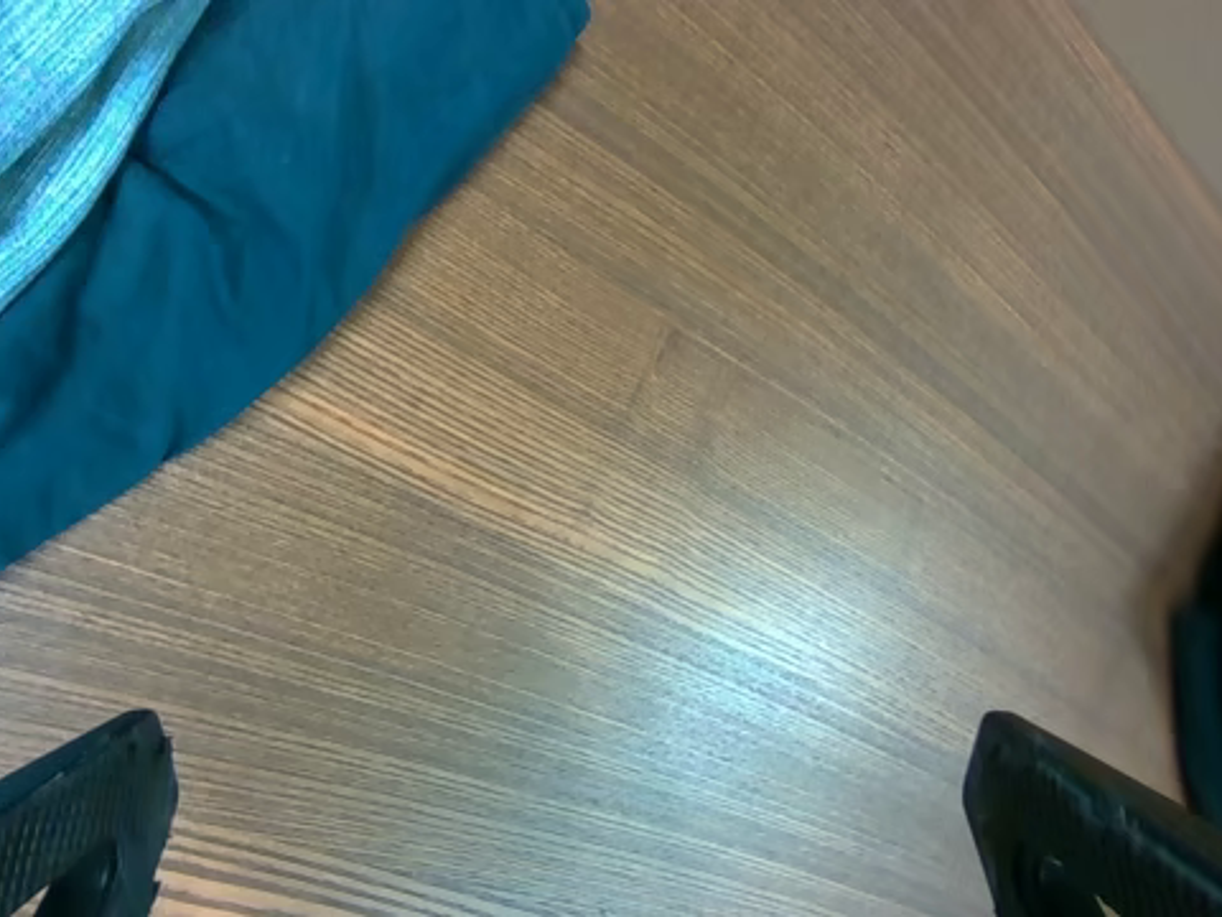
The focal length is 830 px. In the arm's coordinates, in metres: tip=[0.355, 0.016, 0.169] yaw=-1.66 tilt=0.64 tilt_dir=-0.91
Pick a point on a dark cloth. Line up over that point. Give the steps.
Dark cloth: at (339, 100)
Going straight down, the gripper lands at: (291, 549)
Gap right in the picture ≈ 0.010 m
Gap up in the picture ≈ 0.131 m
Picture right, in the arm's axes = (cos(yaw), sin(yaw)) = (cos(-1.66), sin(-1.66)) = (-0.089, -0.996)
Picture up, in the arm's axes = (-sin(yaw), cos(yaw)) = (0.996, -0.089)
Move = gap right · picture right + gap up · picture up = 0.010 · (-0.089, -0.996) + 0.131 · (0.996, -0.089) = (0.130, -0.022) m
Goal = tip + move = (0.355, 0.016) + (0.130, -0.022) = (0.485, -0.006) m
Distance to move = √(0.130² + (-0.022)²) = 0.132 m
Lined up to begin with (within 0.02 m)? 0.132 ≥ 0.02, so no
